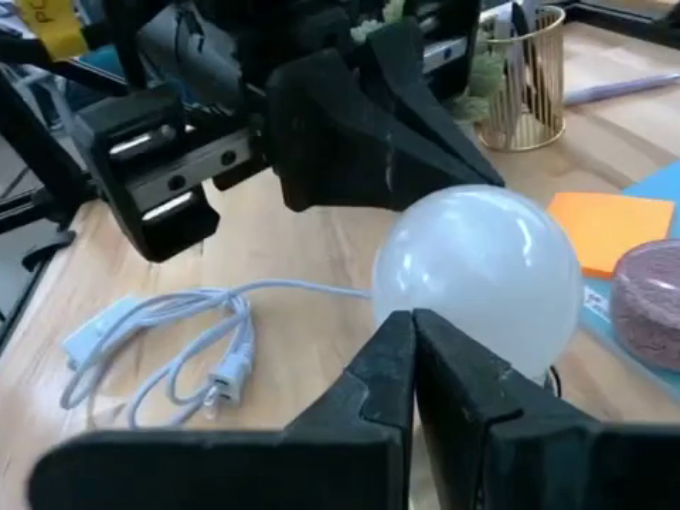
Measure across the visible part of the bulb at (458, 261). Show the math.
Actual size: about 5.7 cm
Edges: (389, 236), (579, 306)
Size in pixels = sqrt((579 - 389)^2 + (306 - 236)^2) = 202 px
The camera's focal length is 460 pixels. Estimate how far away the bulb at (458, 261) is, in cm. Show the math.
Distance from the camera = focal length * actual size / size in pixels = 460 * 5.7 / 202 = 13.0 cm
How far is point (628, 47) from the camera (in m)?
0.517
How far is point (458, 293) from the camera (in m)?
0.120
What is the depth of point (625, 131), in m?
0.396
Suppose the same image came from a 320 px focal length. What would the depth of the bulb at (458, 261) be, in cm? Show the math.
Distance from the camera = focal length * actual size / size in pixels = 320 * 5.7 / 202 = 9.0 cm
